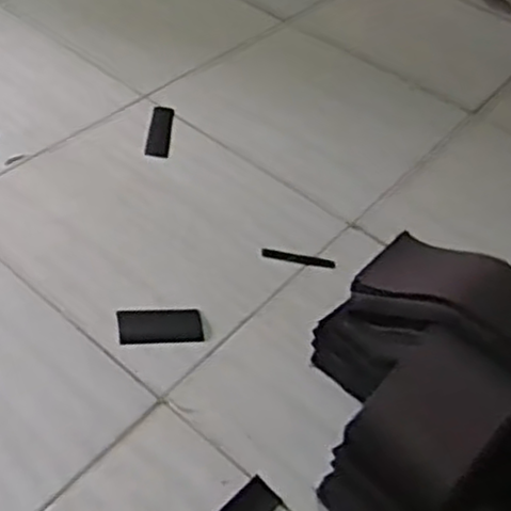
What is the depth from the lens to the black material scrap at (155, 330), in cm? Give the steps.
Edges: (117, 329), (204, 326)
True size across the view: about 10.3 cm
Apparent size = sqrt((204 - 117)^2 + (329 - 326)^2) = 87 px
Focal length: about 760 px
Depth = focal length * true size / apparent size = 760 * 10.3 / 87 = 90.0 cm
